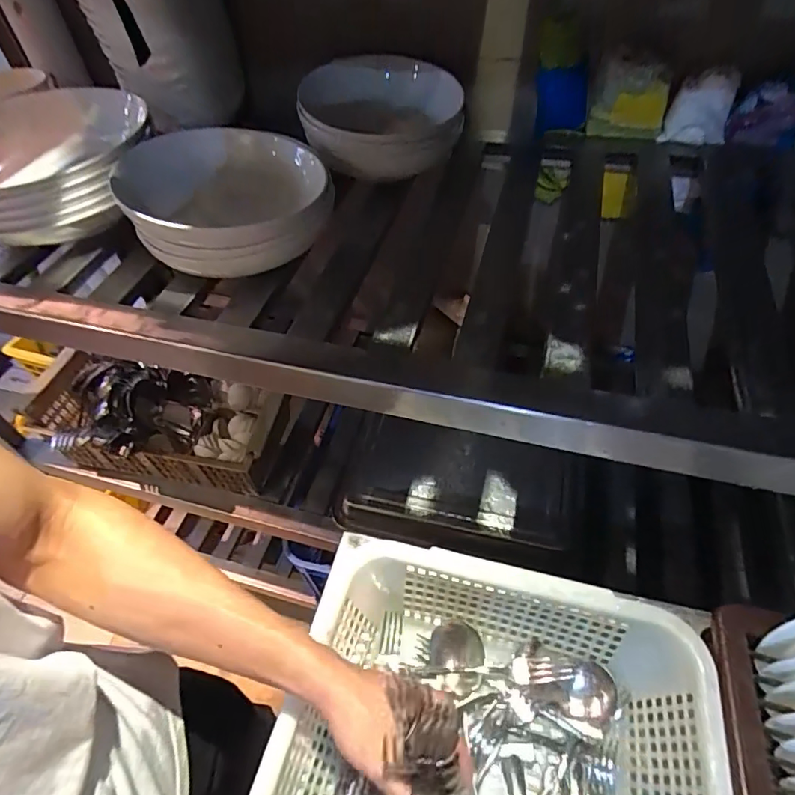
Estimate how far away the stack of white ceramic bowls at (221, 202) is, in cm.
53.3
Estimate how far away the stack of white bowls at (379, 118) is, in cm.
62.4
